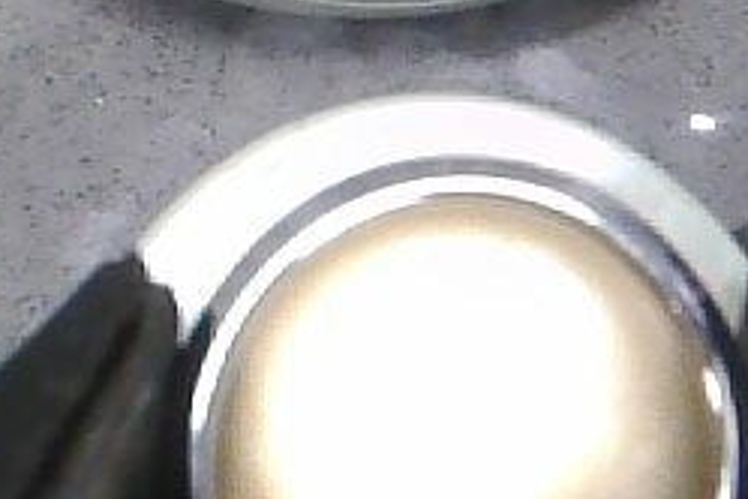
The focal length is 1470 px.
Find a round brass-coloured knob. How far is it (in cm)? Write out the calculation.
Position in the image: (464, 446)
Endpoints: (196, 471), (731, 471)
Size in pixels = 731 - 196 = 535 px
Physical size ≈ 3.8 cm
Depth = focal length · physical size / size in pixels = 1470 · 3.8 / 535 = 10.4 cm
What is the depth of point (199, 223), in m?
0.118
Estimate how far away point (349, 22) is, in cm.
41.0
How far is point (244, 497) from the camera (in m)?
0.103
